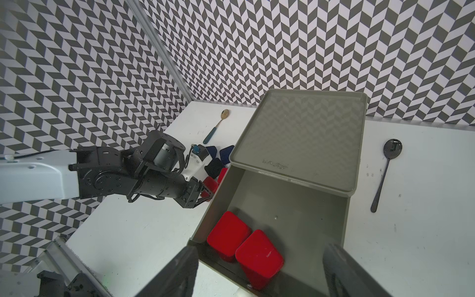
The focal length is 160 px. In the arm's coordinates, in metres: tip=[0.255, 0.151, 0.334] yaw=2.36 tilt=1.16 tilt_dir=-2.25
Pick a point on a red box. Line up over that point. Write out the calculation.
Red box: pixel (259, 259)
Spot straight below the gripper: (283, 280)
Offset right in the image ~ -0.029 m
Offset up in the image ~ 0.022 m
Image right, in the arm's axes = (cos(yaw), sin(yaw)) = (cos(2.36), sin(2.36)) = (-0.710, 0.704)
Image up, in the arm's axes = (-sin(yaw), cos(yaw)) = (-0.704, -0.710)
Move = offset right * image right + offset up * image up = -0.029 * (-0.710, 0.704) + 0.022 * (-0.704, -0.710) = (0.005, -0.036) m
Target = tip + move = (0.255, 0.151) + (0.005, -0.036) = (0.260, 0.115) m
Length of the move = sqrt(0.005**2 + (-0.036)**2) = 0.036 m
Lined up already (within 0.02 m)? 0.036 >= 0.02, so no
